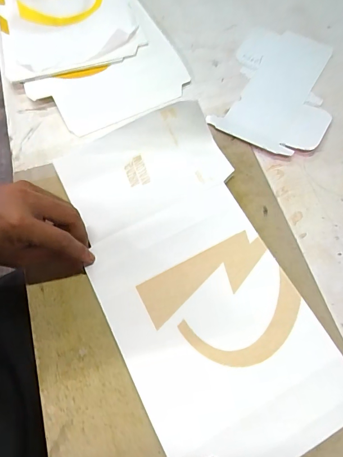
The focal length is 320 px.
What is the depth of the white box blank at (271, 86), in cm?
42.5
